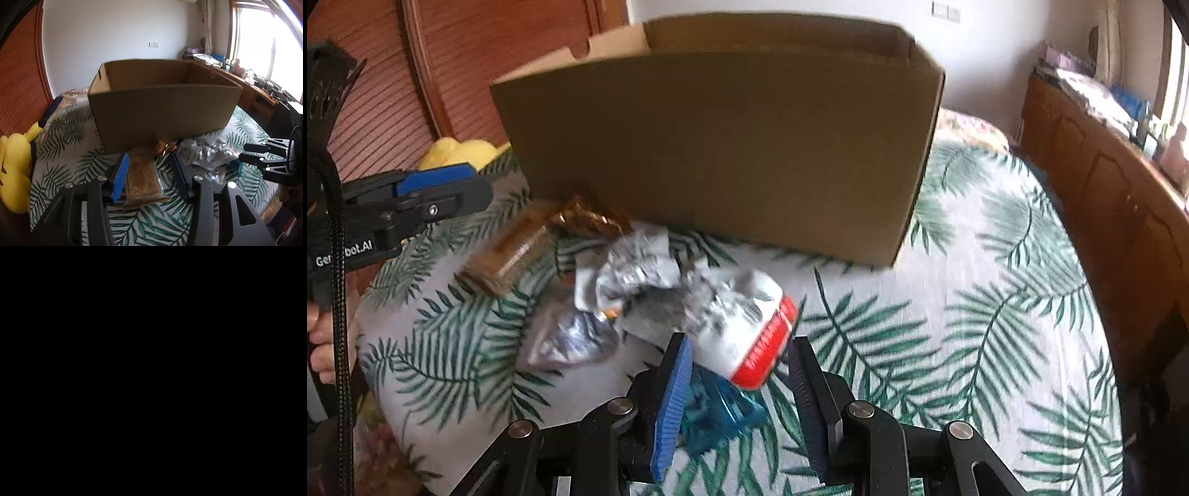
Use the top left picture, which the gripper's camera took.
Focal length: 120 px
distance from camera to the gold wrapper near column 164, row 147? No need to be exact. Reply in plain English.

Looks like 182 millimeters.

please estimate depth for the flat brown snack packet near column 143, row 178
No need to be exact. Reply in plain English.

I'd estimate 153 millimeters.

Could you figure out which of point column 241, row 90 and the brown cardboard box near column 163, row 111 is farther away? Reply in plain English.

Farther: point column 241, row 90

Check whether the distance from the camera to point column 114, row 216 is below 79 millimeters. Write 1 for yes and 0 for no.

0

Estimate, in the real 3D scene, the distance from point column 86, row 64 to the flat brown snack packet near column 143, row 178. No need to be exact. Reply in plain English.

Around 2010 millimeters.

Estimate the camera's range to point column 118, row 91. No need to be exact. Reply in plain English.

127 millimeters.

